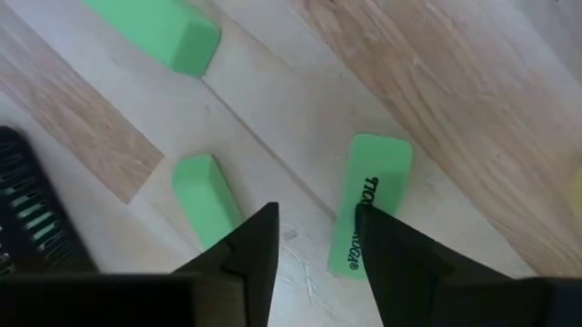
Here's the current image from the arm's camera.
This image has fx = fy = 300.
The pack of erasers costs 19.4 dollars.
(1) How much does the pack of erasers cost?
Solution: 19.4 dollars
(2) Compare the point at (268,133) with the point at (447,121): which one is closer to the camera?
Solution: The point at (447,121).
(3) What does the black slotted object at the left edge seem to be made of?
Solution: It seems to be made of plastic.
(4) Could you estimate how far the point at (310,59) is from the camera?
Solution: 10.0 cm.
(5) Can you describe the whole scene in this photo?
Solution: Several green blocks that look like erasers lie spread out, and one of them shows dark lettering. A black slotted object is partly visible at the left edge, and a bit of something yellow shows at the right edge. Dark gripper fingers reach in from the bottom.
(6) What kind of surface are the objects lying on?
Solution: They are lying on a wooden or wood-look surface with visible grain.
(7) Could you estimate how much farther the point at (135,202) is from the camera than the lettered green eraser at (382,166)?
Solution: 5.4 cm.
